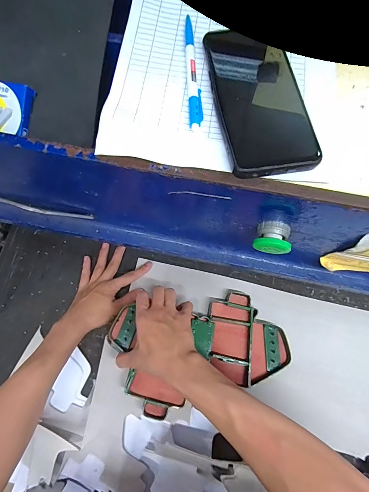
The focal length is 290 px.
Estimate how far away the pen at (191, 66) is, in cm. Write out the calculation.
Opposite edges: (189, 16), (194, 130)
True size across the line of sight ≈ 11.1 cm
Apparent size = sqrt((194 - 189)^2 + (130 - 16)^2) = 114 px
Distance = focal length * true size / apparent size = 290 * 11.1 / 114 = 28.2 cm
